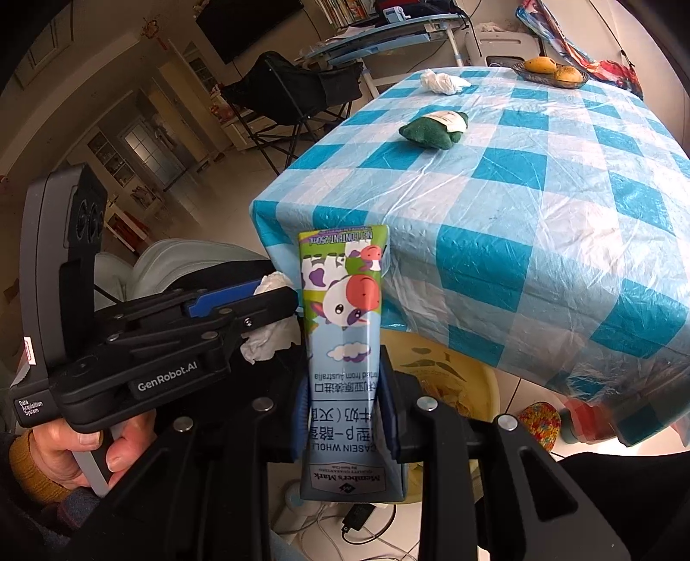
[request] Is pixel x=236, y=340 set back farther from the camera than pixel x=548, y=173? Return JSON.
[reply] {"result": false}
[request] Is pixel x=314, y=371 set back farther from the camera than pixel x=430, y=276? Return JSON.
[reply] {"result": false}
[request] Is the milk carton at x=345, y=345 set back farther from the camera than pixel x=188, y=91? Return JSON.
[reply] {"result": false}
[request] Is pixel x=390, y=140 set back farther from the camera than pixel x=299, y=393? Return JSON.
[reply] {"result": true}
